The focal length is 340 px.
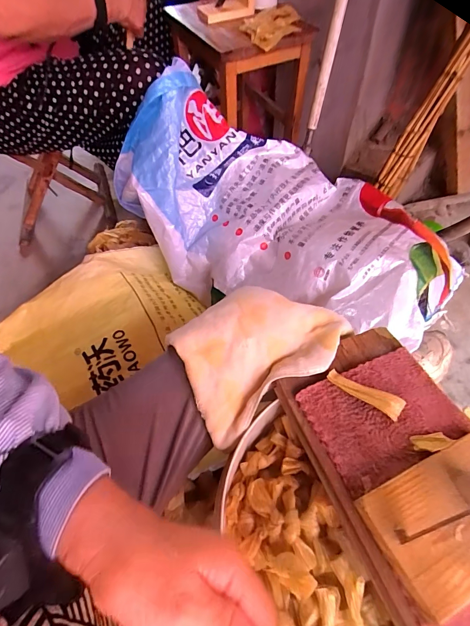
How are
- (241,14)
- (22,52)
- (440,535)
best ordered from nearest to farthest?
1. (440,535)
2. (22,52)
3. (241,14)

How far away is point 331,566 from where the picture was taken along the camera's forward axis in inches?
12.86

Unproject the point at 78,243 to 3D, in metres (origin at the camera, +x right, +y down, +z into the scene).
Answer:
(-0.438, -0.195, 0.949)

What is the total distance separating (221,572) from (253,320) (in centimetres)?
23.7

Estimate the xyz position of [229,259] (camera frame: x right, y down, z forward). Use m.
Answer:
(-0.011, -0.110, 0.693)

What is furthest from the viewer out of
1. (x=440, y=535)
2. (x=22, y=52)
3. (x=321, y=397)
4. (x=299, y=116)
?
(x=299, y=116)

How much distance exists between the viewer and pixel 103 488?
21.9 cm

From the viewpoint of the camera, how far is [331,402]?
14.62 inches

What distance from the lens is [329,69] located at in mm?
764

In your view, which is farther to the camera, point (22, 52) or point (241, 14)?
point (241, 14)

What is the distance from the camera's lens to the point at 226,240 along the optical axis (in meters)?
0.698

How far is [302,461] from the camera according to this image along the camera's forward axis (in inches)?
15.37

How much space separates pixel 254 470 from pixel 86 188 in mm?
962

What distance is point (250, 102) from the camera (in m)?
1.172

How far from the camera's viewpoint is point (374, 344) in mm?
417

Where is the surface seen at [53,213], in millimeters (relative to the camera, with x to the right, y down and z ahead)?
(-539, -296, 1002)

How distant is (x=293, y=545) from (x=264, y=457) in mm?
84

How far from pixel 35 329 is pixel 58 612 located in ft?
1.769

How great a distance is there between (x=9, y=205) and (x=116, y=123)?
64.8 cm

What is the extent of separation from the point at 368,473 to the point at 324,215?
1.714ft

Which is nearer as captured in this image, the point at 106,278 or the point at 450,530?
the point at 450,530

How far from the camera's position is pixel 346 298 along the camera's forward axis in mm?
584

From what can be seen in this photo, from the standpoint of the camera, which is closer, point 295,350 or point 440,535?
point 440,535
